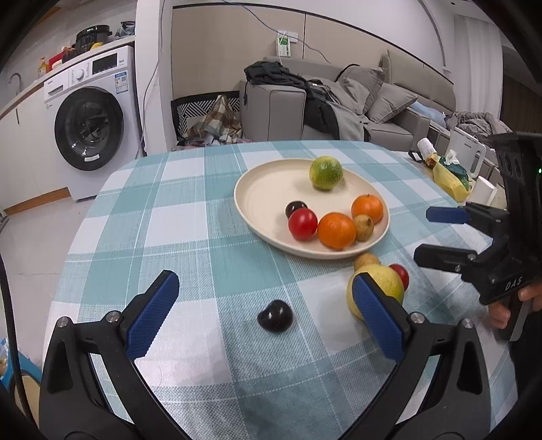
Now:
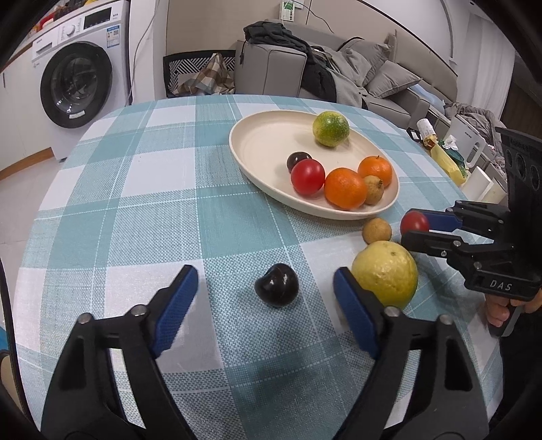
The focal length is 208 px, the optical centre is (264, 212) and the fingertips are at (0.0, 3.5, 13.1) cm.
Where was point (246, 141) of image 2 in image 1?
[249, 194]
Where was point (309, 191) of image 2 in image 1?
[305, 236]
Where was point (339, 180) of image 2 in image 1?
[329, 224]
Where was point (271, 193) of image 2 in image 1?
[271, 242]
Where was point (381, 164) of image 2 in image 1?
[371, 202]
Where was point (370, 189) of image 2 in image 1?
[359, 228]
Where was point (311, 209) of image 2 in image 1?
[306, 253]
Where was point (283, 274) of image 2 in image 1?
[279, 308]
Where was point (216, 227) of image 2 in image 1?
[226, 272]
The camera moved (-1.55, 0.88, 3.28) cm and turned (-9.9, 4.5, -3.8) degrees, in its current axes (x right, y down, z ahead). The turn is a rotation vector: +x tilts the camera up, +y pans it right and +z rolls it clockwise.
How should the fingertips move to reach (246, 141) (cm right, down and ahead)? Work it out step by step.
In image 1: (249, 194)
Lens distortion: too large to triangulate
Depth by eye ≈ 22.6 cm
Right of the camera ≈ -2.0 cm
Down from the camera ≈ -8.0 cm
Offset = (right, down, depth) − fingertips = (-2.0, -8.0, 22.6) − (0.0, 3.5, 13.1) = (-2.0, -11.5, 9.5) cm
Would closing now pinch that exact spot? no
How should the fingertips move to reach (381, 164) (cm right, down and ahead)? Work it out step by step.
In image 1: (371, 202)
Lens distortion: too large to triangulate
Depth by eye ≈ 19.4 cm
Right of the camera ≈ 12.6 cm
Down from the camera ≈ -5.2 cm
Offset = (right, down, depth) − fingertips = (12.6, -5.2, 19.4) − (0.0, 3.5, 13.1) = (12.6, -8.7, 6.3) cm
Would closing now pinch that exact spot? no
